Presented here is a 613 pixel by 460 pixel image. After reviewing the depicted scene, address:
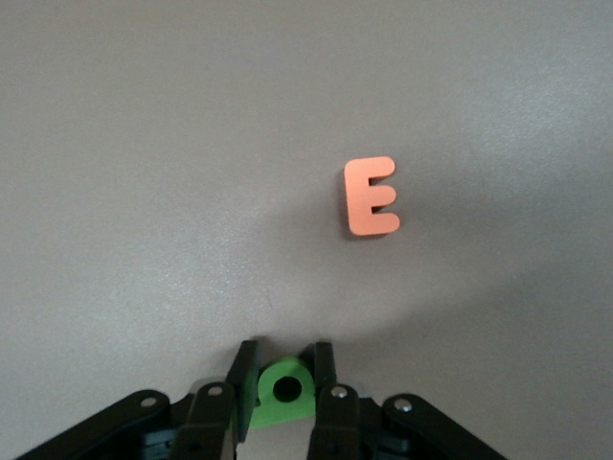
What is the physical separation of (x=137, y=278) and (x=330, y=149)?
0.10m

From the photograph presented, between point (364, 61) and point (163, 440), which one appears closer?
point (163, 440)

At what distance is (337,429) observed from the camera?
9.3 centimetres

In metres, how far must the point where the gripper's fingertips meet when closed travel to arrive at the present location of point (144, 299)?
0.07

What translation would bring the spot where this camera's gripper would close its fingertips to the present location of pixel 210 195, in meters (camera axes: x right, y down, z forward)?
(-0.034, -0.080, 0.000)

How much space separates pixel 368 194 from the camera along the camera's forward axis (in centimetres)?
15.3

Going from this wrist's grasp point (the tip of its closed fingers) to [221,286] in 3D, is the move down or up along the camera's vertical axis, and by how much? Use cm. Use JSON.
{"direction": "up", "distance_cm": 4.0}

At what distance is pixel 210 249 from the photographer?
0.16 metres

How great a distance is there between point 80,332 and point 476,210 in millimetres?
183

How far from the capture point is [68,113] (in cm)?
17.0

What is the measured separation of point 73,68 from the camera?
6.70 inches

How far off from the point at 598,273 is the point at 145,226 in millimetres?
196

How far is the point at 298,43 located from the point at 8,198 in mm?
151

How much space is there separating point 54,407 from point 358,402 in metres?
0.14

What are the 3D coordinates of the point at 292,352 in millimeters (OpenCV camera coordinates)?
(-7, 51, 160)

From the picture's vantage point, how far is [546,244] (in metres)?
0.15

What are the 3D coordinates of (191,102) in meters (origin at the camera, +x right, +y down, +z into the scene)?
(-0.053, -0.059, 0.166)

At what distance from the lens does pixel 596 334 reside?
0.15 meters

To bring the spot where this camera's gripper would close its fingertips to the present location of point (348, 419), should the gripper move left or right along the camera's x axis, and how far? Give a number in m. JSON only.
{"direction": "right", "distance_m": 0.021}

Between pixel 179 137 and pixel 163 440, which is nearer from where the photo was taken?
pixel 163 440

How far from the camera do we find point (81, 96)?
0.556ft

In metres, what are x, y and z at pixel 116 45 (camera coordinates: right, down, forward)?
(-0.089, -0.087, 0.169)

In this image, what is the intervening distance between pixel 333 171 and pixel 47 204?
0.432ft

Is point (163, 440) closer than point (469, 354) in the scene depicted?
Yes

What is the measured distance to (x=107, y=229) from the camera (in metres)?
0.17
